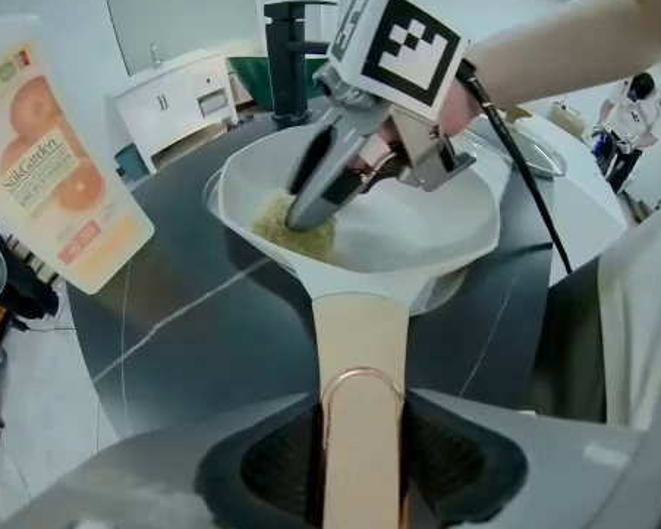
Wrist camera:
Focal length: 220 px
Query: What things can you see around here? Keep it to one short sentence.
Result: I can see a white pan with a beige handle, a scrubber, two grippers, a bottle with oranges on it, a black faucet and a white cabinet.
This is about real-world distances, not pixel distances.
Query: Report the point-to-point distance between the spot at <176, 167> and the spot at <441, 178>. Reply in plain English.
Result: Just about 33.6 centimeters.
Query: What is the Euclidean distance between the scrubber at <308, 245> and the spot at <314, 153>? Reply in plain English.
Result: 8.2 centimeters
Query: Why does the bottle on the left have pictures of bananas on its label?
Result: Those are oranges, not bananas.
Query: The spot at <230, 286> is how far from the spot at <246, 119>? Reply in plain English.
Result: Approximately 216.3 centimeters.
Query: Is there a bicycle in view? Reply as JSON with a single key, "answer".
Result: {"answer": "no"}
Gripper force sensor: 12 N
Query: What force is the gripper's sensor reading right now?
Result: It reads 12 N.
